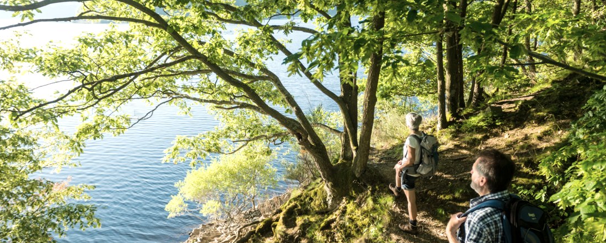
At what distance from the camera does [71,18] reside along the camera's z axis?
20.8 feet

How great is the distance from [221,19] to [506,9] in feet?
21.3

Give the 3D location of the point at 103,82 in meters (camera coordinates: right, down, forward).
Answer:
(-3.74, -0.72, 7.63)

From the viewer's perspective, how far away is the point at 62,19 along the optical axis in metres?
6.32

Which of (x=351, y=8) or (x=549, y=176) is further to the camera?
(x=549, y=176)

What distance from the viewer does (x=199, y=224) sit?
1719cm

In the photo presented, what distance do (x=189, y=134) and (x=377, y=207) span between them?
18.7m

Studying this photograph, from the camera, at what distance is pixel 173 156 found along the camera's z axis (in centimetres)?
984

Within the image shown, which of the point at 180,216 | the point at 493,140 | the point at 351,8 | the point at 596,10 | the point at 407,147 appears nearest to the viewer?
the point at 351,8

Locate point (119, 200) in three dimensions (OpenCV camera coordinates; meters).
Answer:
(-8.33, 3.58, 18.25)

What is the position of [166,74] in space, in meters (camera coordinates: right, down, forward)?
(-2.85, -0.98, 8.59)

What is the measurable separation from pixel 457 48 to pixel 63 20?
7684mm

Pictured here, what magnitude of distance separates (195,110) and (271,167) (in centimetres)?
1393

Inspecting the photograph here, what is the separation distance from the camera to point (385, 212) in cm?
746

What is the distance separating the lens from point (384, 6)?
145 inches

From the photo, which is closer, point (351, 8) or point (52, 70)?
point (351, 8)

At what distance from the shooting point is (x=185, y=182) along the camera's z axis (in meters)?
16.6

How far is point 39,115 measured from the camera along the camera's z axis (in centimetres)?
700

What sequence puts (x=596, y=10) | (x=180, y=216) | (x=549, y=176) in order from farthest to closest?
(x=180, y=216) > (x=596, y=10) > (x=549, y=176)

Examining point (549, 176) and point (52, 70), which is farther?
point (52, 70)

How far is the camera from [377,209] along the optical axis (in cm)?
763

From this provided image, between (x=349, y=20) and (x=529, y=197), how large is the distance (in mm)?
3782

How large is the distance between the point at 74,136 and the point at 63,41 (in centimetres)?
210
